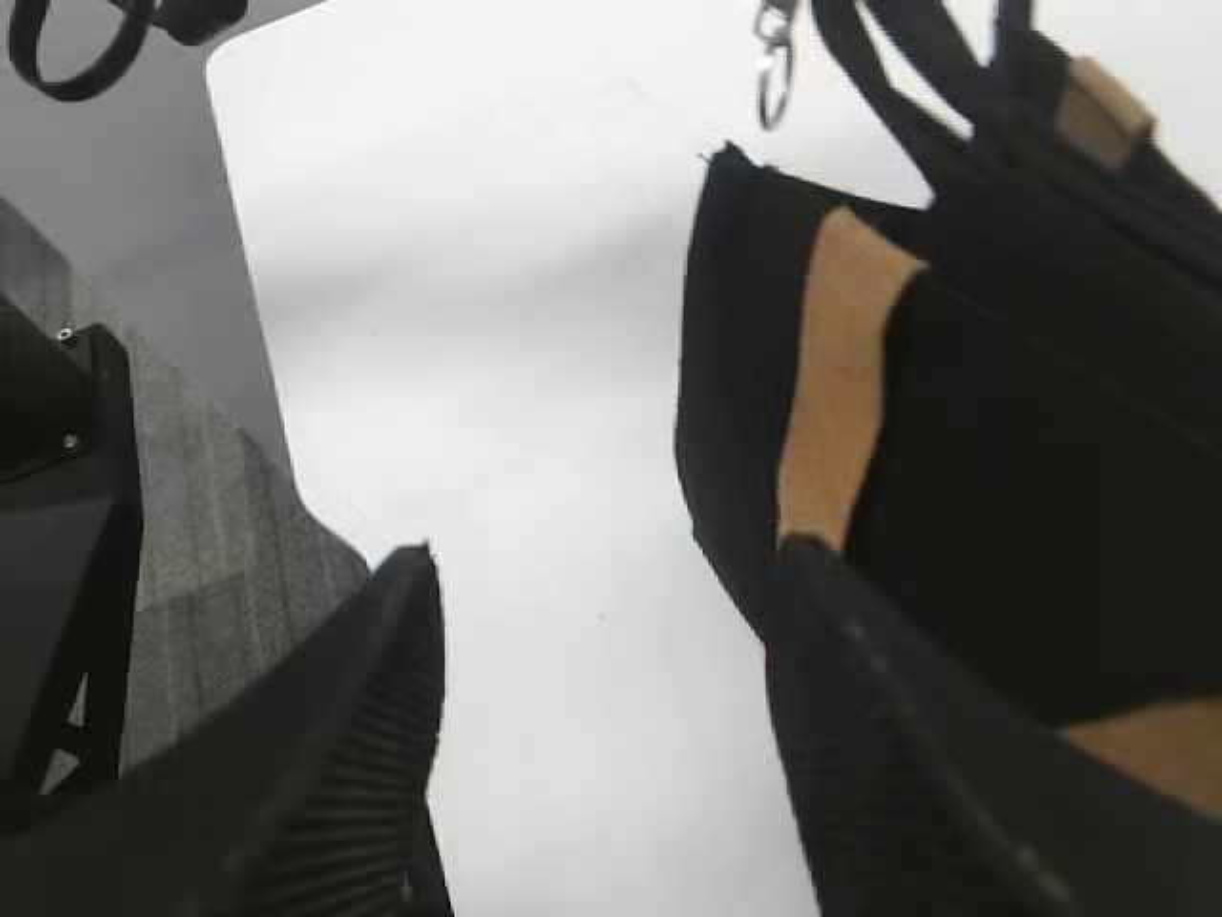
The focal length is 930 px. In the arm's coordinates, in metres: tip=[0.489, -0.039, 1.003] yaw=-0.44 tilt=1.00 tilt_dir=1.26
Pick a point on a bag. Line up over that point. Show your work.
Bag: at (1032, 461)
Spot straight below the gripper: (727, 861)
Gap right in the picture ≈ 0.081 m
Gap up in the picture ≈ 0.058 m
Picture right, in the arm's axes = (cos(yaw), sin(yaw)) = (cos(-0.44), sin(-0.44)) = (0.905, -0.426)
Picture up, in the arm's axes = (-sin(yaw), cos(yaw)) = (0.426, 0.905)
Move = gap right * picture right + gap up * picture up = 0.081 * (0.905, -0.426) + 0.058 * (0.426, 0.905) = (0.098, 0.018) m
Target = tip + move = (0.489, -0.039) + (0.098, 0.018) = (0.587, -0.021) m
Distance to move = sqrt(0.098^2 + 0.018^2) = 0.100 m
Lined up already (within 0.02 m)? 0.100 >= 0.02, so no
